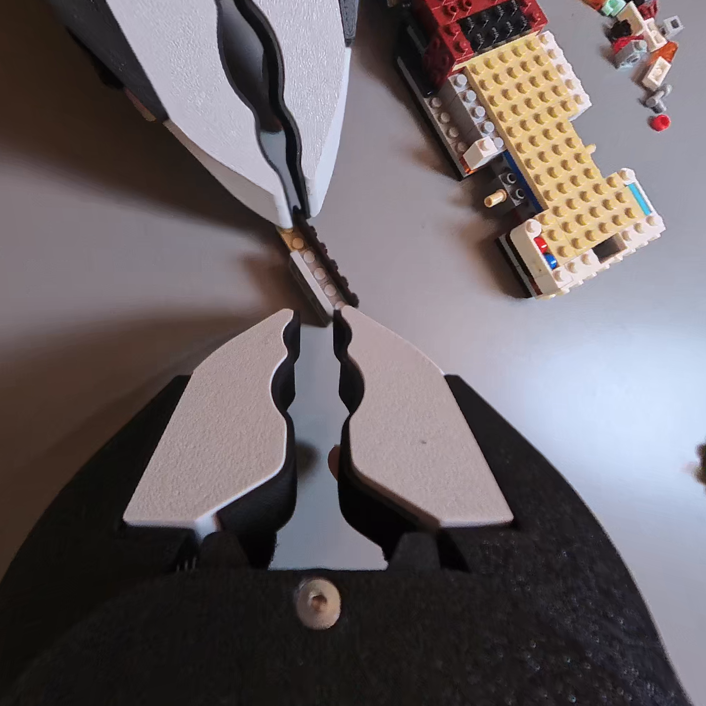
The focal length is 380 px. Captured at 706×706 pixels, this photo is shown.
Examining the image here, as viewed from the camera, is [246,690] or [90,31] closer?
[246,690]

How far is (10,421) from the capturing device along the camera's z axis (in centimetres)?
13.1

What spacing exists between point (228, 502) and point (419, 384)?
5.1 centimetres

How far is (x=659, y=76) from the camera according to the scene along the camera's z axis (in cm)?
21.2

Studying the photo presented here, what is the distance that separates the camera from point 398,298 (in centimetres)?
17.2

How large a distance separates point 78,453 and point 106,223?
91 millimetres

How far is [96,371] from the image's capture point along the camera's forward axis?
0.456 ft

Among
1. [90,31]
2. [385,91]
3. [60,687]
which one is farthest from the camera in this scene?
[385,91]

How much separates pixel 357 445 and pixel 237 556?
0.030 metres

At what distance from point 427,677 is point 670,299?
9.06 inches

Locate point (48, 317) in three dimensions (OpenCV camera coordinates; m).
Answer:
(-0.119, -0.014, 0.136)

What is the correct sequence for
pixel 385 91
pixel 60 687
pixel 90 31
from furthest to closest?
pixel 385 91 > pixel 90 31 > pixel 60 687

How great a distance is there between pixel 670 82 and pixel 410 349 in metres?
0.245

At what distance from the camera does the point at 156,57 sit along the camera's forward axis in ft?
0.320

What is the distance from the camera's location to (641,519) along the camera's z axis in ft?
0.629

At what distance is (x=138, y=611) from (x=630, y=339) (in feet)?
0.740

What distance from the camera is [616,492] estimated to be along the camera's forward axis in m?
0.190

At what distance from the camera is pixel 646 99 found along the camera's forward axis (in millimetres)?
214

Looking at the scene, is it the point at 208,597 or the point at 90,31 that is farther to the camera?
the point at 90,31

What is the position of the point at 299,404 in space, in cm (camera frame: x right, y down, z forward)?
(-2.3, 2.1, 15.8)

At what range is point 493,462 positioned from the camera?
7.7cm

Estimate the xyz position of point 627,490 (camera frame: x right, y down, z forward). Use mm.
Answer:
(125, 63, 191)
